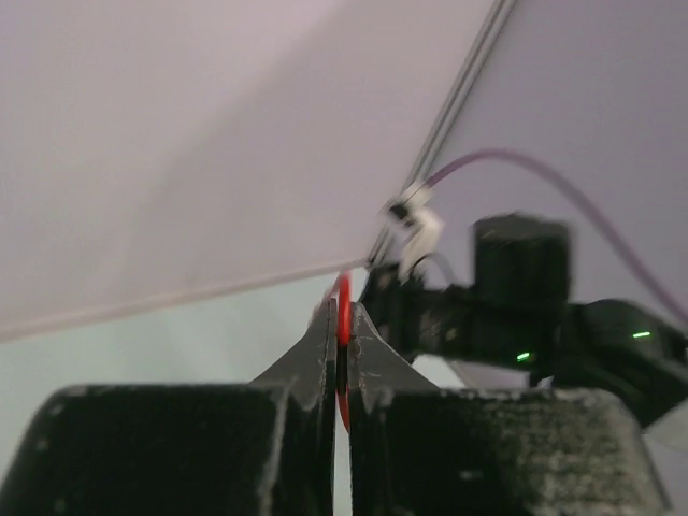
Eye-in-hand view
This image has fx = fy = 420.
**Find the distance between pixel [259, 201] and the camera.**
approx. 72.5 centimetres

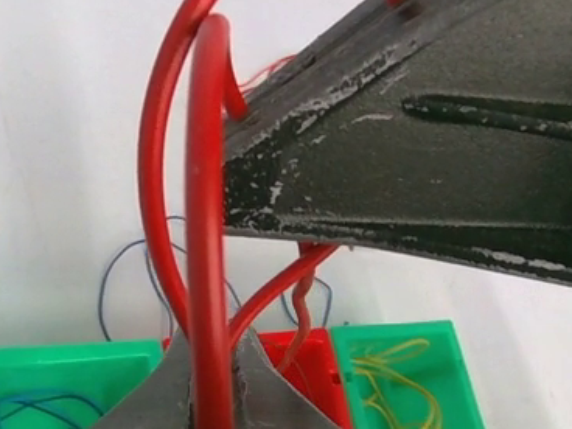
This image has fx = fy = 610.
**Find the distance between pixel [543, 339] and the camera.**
approx. 66.6 centimetres

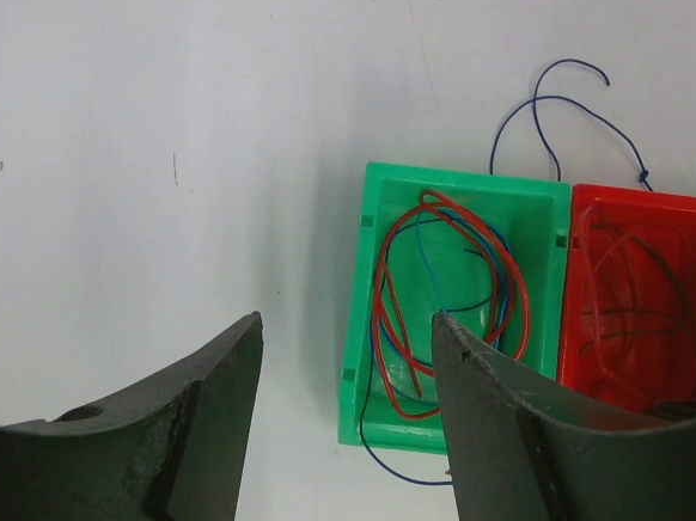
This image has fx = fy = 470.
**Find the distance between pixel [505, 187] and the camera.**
approx. 27.1 centimetres

